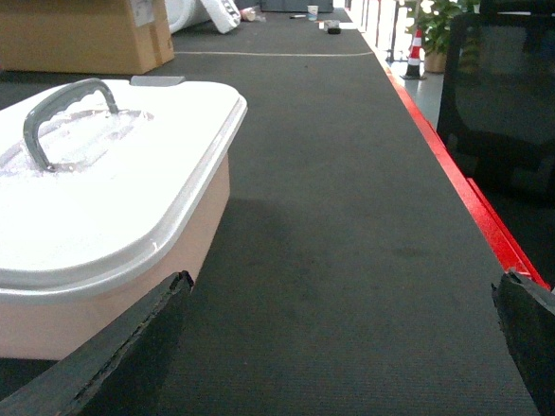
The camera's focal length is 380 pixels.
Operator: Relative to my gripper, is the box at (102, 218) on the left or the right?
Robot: left
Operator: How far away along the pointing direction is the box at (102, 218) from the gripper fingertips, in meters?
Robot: 0.126
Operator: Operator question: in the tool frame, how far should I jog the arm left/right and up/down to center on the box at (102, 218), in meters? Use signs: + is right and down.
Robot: (-0.142, 0.064)
